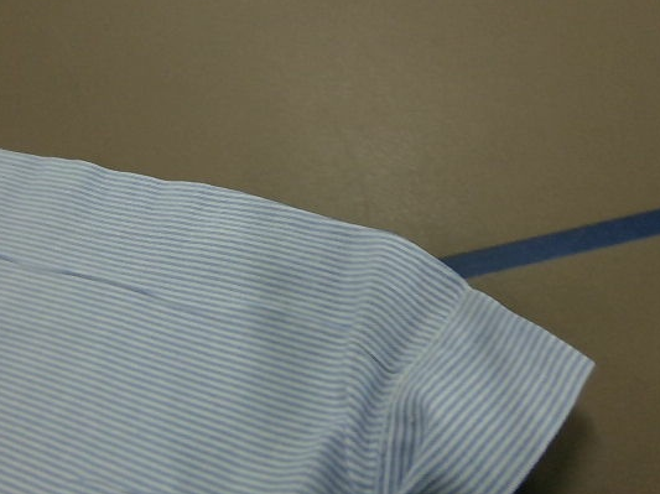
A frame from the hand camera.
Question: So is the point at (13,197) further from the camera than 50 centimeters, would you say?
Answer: no

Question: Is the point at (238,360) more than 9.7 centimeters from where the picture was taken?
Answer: yes

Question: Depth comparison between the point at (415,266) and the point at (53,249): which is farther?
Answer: I think the point at (53,249).

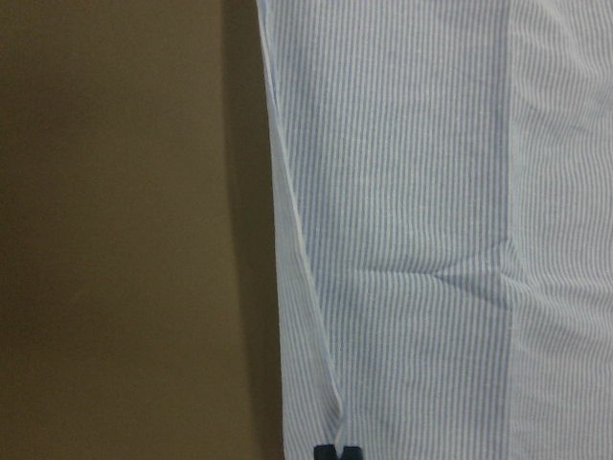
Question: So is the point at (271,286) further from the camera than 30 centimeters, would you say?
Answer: no

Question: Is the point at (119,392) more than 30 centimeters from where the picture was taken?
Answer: no

